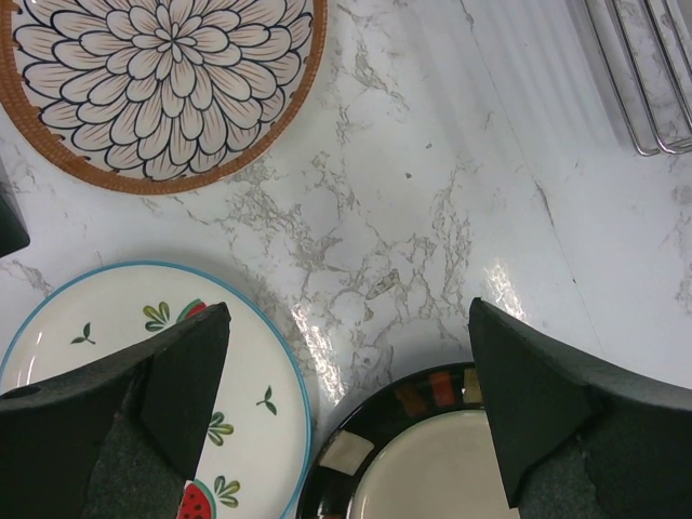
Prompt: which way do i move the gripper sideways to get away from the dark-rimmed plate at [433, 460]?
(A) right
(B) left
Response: B

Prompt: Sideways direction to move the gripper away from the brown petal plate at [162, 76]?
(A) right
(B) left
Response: A

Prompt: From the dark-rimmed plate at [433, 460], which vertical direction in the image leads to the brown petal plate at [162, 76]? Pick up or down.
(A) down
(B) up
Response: B

